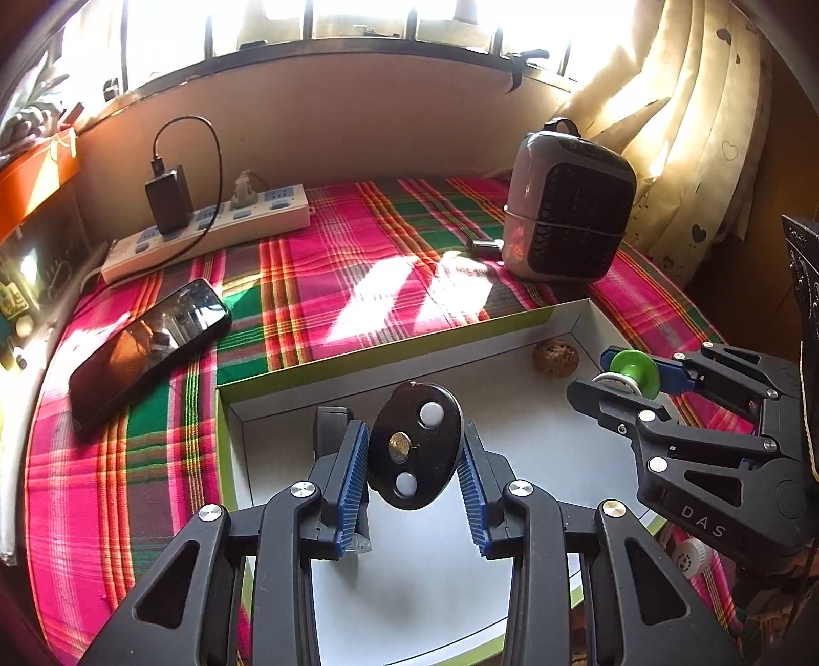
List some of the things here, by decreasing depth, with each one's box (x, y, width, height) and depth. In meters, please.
1. white plug: [230, 171, 28, 39]; 0.277 m
2. white power strip: [101, 185, 209, 99]; 0.274 m
3. black power adapter: [145, 157, 48, 79]; 0.219 m
4. portable speaker: [502, 118, 134, 164]; 0.204 m

